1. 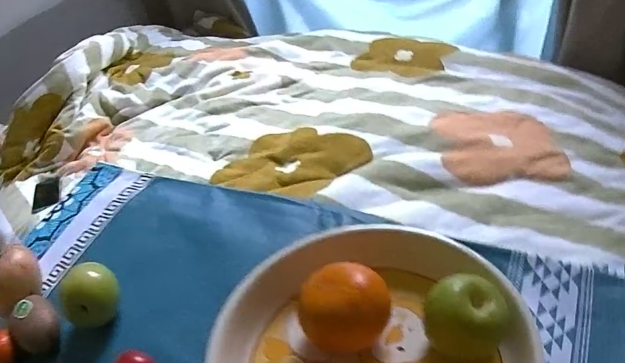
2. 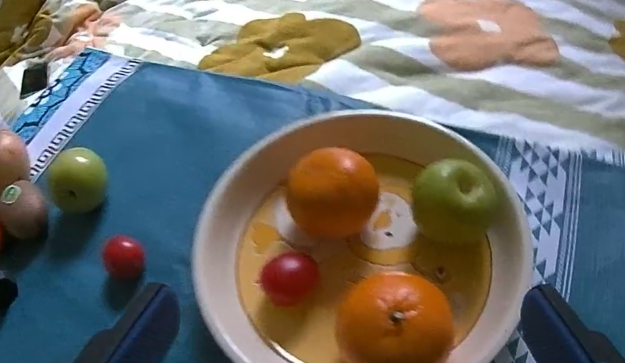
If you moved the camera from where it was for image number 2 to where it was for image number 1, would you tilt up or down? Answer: up
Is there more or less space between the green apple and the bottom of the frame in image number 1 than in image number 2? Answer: less
